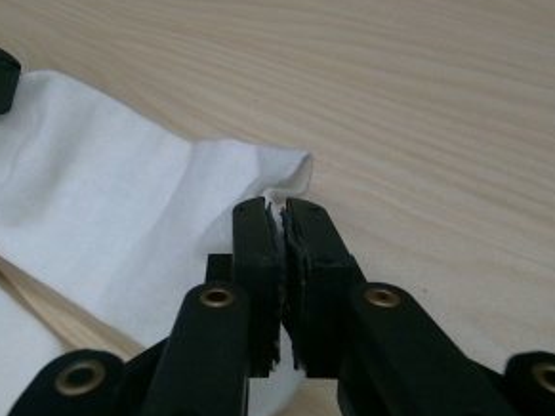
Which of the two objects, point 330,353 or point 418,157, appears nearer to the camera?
point 330,353

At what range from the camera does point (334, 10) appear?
253 mm

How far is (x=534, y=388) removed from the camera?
0.057 m

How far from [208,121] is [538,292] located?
160 millimetres

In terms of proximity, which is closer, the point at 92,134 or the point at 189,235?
the point at 189,235

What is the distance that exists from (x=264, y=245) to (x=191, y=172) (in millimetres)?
97

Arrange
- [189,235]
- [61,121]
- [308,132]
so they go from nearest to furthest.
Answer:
[189,235] → [61,121] → [308,132]

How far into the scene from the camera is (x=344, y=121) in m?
0.206

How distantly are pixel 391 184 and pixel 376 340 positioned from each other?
0.433ft

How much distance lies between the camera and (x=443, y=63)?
22.3cm

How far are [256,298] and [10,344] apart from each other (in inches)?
5.09

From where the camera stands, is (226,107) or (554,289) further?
(226,107)

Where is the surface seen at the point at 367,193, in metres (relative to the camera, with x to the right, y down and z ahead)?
(0.038, -0.006, 0.184)

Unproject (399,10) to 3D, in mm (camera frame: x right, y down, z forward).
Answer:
(71, -116, 248)

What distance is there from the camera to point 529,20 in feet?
0.773

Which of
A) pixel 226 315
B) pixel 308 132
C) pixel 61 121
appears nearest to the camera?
pixel 226 315

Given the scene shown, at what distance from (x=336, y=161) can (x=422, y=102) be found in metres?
0.055

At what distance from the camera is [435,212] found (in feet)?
0.581

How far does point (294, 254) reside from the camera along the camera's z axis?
8.8 cm

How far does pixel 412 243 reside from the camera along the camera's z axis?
0.171m

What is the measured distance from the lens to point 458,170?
18.7cm

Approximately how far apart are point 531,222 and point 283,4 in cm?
18.6

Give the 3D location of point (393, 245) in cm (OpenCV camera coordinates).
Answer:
(4.6, 1.5, 17.0)
